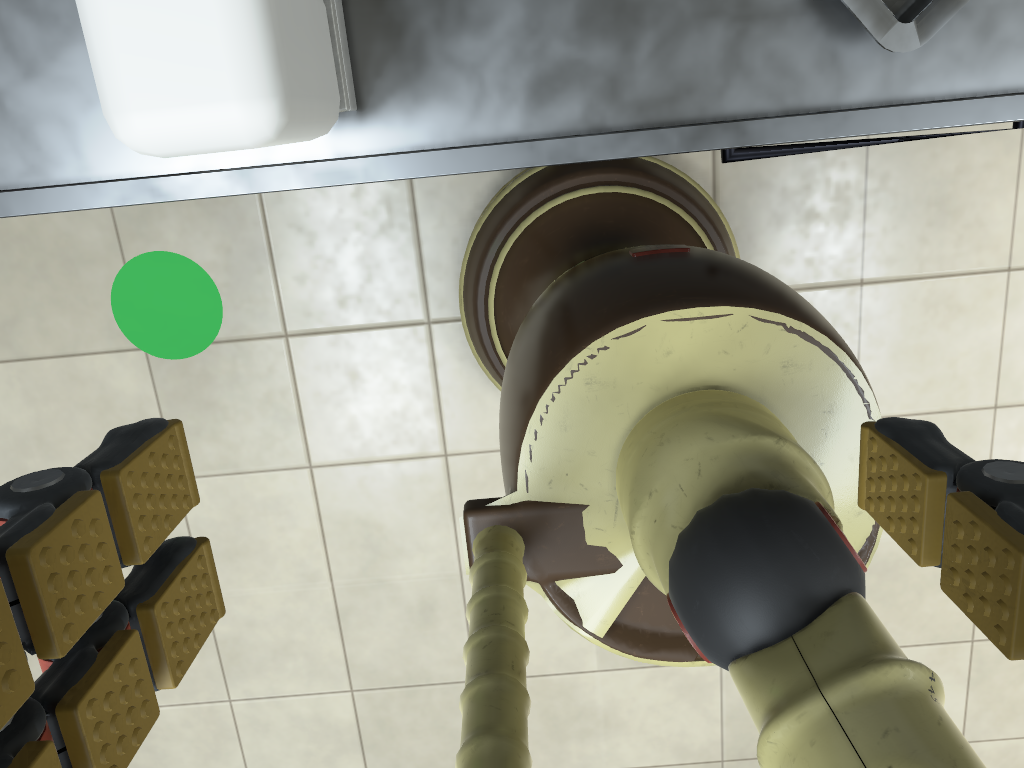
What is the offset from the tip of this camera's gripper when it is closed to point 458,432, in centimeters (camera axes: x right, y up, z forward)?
(-12.0, -8.5, 162.7)

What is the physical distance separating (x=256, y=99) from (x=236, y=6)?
5.2cm

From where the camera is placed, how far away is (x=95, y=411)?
1.775 meters

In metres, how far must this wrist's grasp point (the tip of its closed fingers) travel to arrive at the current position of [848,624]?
0.383

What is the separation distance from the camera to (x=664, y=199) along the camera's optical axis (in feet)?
4.687

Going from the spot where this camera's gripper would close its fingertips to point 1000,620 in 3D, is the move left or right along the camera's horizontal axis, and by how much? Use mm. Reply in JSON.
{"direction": "right", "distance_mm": 68}

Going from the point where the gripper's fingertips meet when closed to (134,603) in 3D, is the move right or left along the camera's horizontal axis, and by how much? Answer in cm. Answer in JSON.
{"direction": "left", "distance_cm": 7.0}

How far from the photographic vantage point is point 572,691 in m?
2.010

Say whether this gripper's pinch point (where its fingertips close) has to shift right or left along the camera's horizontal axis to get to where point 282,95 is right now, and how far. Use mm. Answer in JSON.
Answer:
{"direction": "left", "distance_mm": 147}

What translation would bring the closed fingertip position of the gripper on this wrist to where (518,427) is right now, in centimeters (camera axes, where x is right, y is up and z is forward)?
(0.3, -1.8, 58.2)

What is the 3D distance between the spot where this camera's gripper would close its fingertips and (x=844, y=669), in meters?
0.357

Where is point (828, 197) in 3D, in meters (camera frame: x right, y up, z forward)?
(0.632, 0.372, 1.641)

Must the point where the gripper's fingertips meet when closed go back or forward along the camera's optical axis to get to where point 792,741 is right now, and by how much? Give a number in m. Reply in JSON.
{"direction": "forward", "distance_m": 0.275}

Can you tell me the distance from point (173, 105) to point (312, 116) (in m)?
0.113

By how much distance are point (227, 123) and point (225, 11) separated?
0.208 ft

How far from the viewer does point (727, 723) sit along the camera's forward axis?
6.700 ft

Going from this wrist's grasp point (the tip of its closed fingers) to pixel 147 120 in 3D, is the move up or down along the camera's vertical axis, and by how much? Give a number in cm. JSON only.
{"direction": "up", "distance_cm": 18.3}

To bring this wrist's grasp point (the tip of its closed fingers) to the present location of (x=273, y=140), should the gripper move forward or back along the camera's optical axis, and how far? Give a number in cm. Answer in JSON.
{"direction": "forward", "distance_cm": 36.7}

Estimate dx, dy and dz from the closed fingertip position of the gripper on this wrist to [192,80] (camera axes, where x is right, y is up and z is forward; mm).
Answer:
(-196, 204, 328)

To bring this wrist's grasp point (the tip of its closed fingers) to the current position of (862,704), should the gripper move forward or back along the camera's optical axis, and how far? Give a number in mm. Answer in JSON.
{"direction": "forward", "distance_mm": 262}
